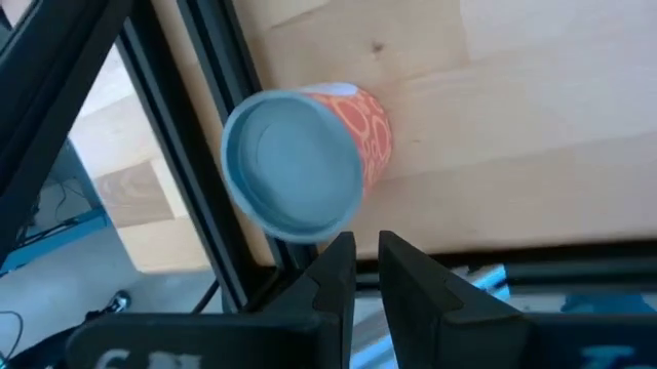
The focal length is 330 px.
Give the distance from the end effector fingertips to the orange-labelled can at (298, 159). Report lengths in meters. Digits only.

0.056

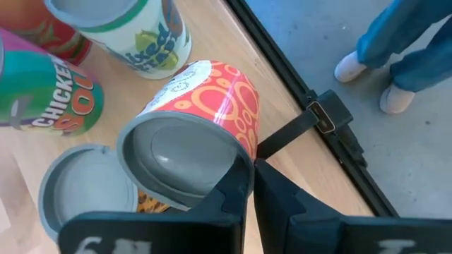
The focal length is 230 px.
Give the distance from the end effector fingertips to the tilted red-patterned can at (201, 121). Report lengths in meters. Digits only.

0.036

